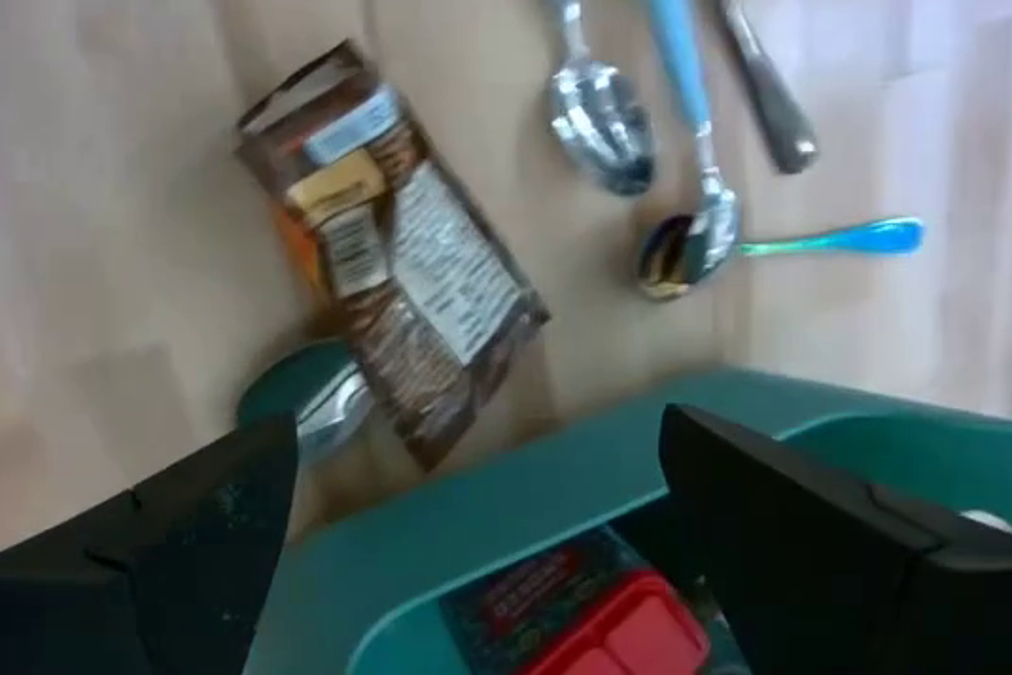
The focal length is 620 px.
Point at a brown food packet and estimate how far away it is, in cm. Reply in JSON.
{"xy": [428, 295], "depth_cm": 20.3}
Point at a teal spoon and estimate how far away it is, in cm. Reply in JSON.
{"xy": [886, 237], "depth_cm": 28.2}
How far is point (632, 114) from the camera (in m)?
0.22
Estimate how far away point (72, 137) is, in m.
0.17
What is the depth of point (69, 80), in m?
0.17
